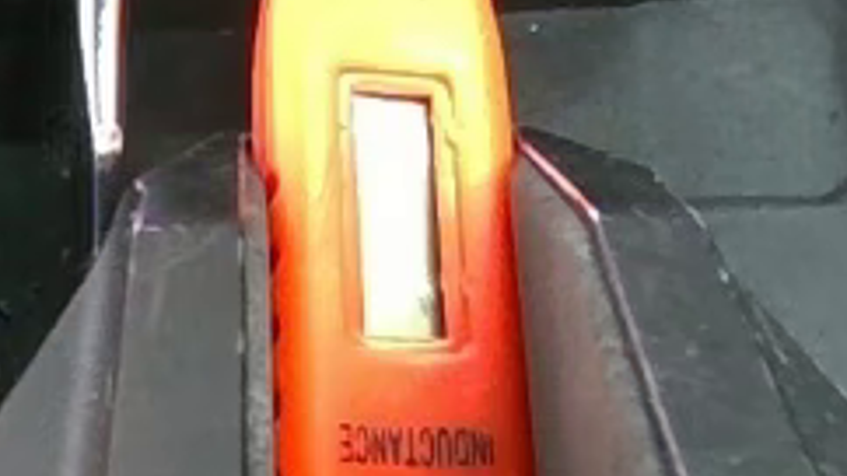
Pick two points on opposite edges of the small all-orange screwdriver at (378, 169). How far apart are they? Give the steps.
True size ≈ 1.6 cm
Opposite edges: (265, 173), (514, 166)
Apparent size = sqrt((514 - 265)^2 + (173 - 166)^2) = 249 px
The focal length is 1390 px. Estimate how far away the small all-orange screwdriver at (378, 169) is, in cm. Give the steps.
Depth = focal length * true size / apparent size = 1390 * 1.6 / 249 = 8.9 cm
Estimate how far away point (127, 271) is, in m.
0.079
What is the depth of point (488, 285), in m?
0.086
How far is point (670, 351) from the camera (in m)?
0.070
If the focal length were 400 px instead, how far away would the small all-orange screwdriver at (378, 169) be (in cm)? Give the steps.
Depth = focal length * true size / apparent size = 400 * 1.6 / 249 = 2.6 cm
